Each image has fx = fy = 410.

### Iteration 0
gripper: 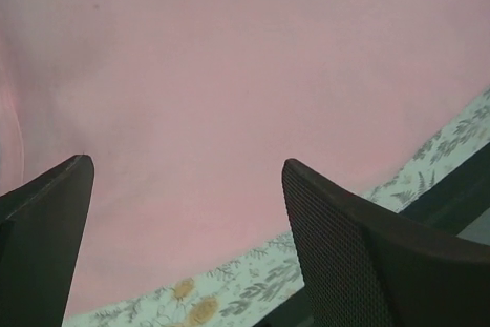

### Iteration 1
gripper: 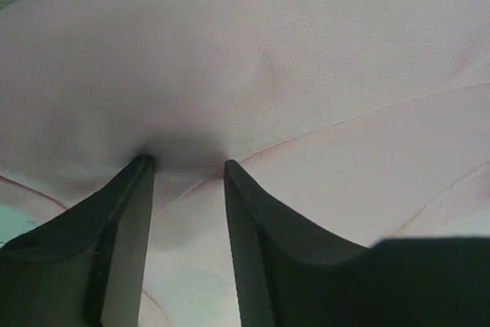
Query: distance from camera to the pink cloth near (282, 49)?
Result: 13.2 cm
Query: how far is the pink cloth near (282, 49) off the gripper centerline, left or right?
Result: right: 3.1 cm
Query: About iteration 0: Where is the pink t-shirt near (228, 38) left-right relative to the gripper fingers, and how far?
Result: right: 2.7 cm
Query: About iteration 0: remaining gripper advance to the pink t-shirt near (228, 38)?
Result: 12.9 cm
